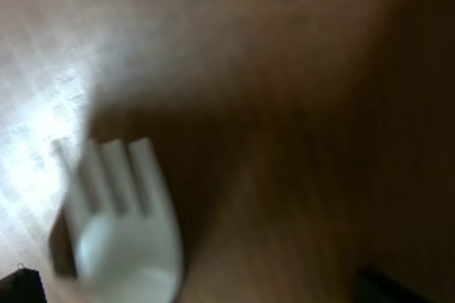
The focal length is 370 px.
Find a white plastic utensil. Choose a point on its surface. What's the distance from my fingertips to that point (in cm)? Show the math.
Where the fingertips would meet: at (190, 290), depth: about 9.5 cm
White plastic utensil: at (119, 211), depth: about 8.8 cm
Ahead = object depth - fingertip depth = 8.8 - 9.5 = -0.7 cm
Right of the fingertips: about -1.7 cm
Down from the fingertips: about -2.1 cm
Total distance = sqrt(ahead^2 + right^2 + down^2) = sqrt((-0.7)^2 + (-1.7)^2 + (-2.1)^2) = 2.8 cm
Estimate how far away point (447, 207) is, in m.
0.08
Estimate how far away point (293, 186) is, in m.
0.09
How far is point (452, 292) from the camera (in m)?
0.09
